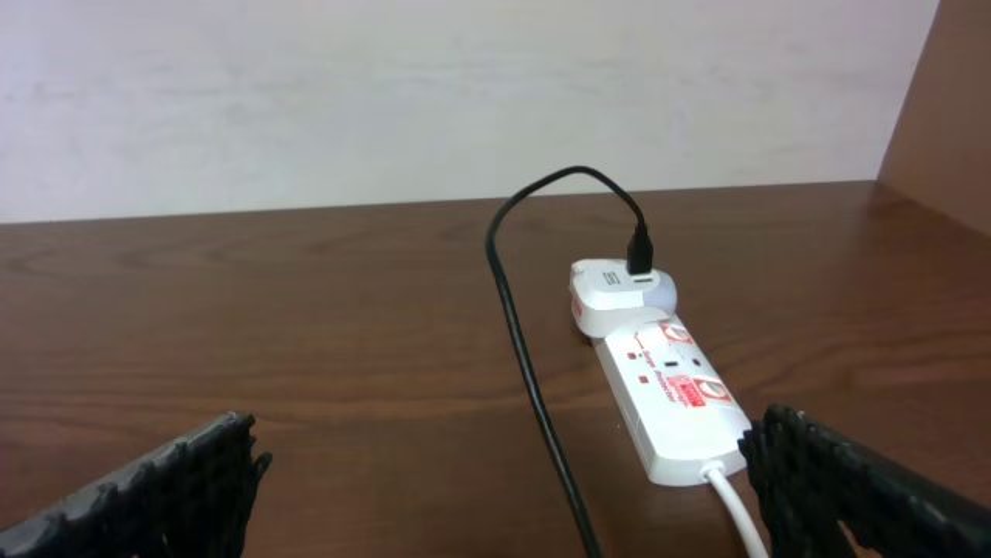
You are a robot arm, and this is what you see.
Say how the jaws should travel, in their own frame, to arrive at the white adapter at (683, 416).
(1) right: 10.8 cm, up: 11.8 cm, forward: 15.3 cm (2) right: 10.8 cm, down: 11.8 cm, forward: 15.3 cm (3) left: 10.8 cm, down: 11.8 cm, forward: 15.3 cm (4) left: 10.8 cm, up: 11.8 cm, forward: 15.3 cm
2
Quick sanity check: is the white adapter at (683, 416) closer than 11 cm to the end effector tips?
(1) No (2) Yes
1
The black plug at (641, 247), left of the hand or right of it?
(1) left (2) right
2
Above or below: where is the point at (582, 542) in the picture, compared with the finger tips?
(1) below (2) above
1
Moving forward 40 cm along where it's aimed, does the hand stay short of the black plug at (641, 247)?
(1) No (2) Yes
1
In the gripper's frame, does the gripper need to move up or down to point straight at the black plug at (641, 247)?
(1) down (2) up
1
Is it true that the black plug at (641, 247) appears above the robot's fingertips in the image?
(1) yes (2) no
1
